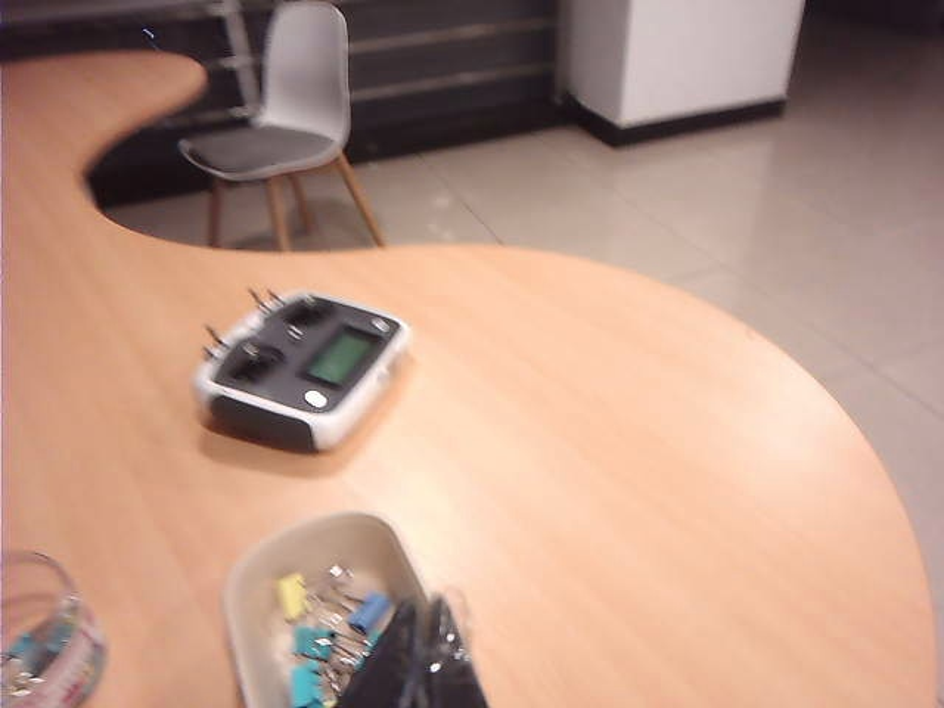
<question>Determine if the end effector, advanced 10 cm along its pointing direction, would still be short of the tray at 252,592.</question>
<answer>Yes</answer>
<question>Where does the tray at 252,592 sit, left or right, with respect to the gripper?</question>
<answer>Left for the tray at 252,592.</answer>
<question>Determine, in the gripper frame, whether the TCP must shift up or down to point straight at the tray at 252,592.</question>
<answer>The gripper should go down.</answer>
